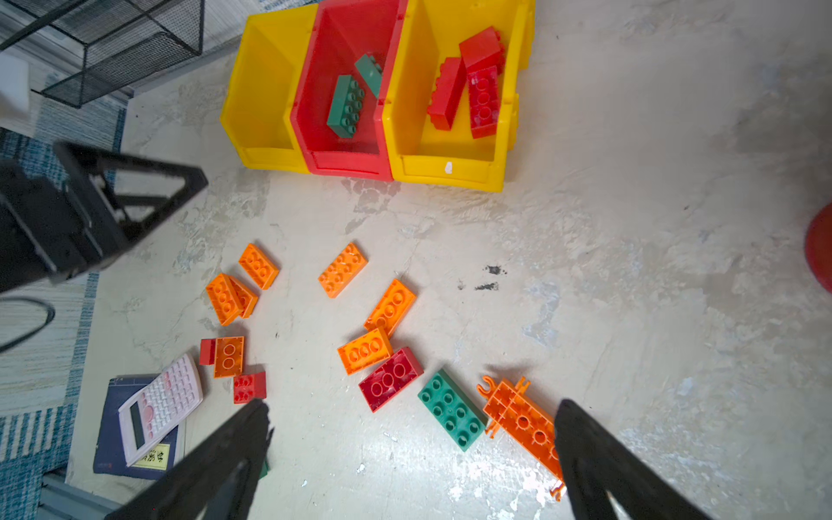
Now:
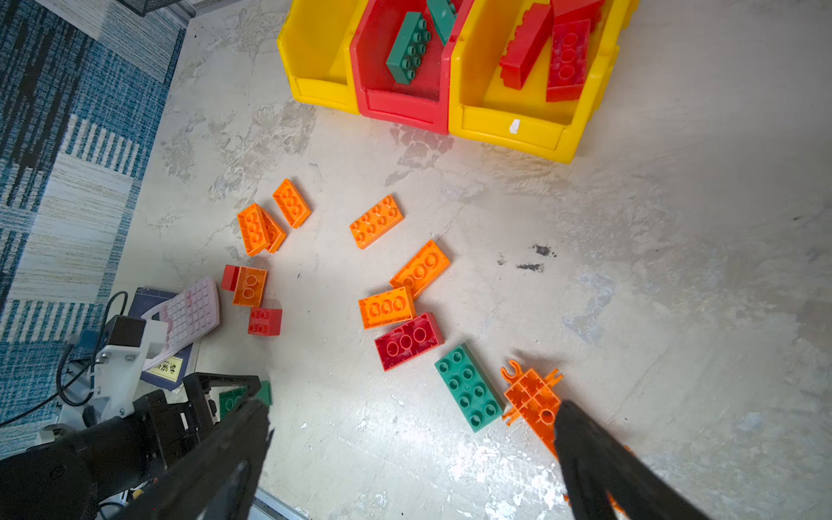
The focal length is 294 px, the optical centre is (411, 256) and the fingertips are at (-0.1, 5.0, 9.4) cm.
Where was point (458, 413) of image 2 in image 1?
[447, 436]
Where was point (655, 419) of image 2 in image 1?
[614, 402]
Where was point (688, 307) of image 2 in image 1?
[620, 297]
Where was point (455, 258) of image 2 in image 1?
[420, 290]
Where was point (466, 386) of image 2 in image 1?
[449, 410]
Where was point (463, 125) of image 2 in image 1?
[405, 172]
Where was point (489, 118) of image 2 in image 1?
[426, 163]
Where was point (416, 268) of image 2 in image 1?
[386, 307]
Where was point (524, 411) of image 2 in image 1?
[503, 421]
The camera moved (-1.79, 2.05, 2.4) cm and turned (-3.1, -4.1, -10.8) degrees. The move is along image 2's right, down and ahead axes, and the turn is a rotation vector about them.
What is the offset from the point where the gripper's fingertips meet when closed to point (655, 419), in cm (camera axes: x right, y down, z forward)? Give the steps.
Match in image 1: (614, 402)
Lens distortion: small
Corrected for the turn = (614, 402) rotated by (3.1, 4.1, 10.8) degrees = (609, 427)
Parallax in x = 609 - 655 = -46 px
Pixels from centre = 609 - 411 = 198 px
Depth = (focal length * move right - pixels from centre * move ahead) / parallax = (294 * (-1.79) - 198 * 2.4) / (-46) = (-526.26 - 475.2) / (-46) = -1001.46 / (-46) = 21.8 cm
Right of the camera ≈ 18.3 cm
Down from the camera ≈ 11.4 cm
Offset = (right, down, depth) - fingertips = (18.3, 11.4, 21.8) - (-0.1, 5.0, 9.4) = (18.4, 6.4, 12.4) cm
If I closed now, would that point be between the fingertips? no
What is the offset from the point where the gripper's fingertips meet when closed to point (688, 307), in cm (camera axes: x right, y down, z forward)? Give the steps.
Match in image 1: (620, 297)
Lens distortion: small
Corrected for the turn = (620, 297) rotated by (3.1, 4.1, 10.8) degrees = (640, 325)
Parallax in x = 640 - 688 = -48 px
Pixels from centre = 640 - 411 = 229 px
Depth = (focal length * move right - pixels from centre * move ahead) / parallax = (294 * (-1.79) - 229 * 2.4) / (-48) = (-526.26 - 549.6) / (-48) = -1075.86 / (-48) = 22.4 cm
Right of the camera ≈ 21.2 cm
Down from the camera ≈ 3.6 cm
Offset = (right, down, depth) - fingertips = (21.2, 3.6, 22.4) - (-0.1, 5.0, 9.4) = (21.3, -1.4, 13.0) cm
If I closed now, would that point be between the fingertips? no
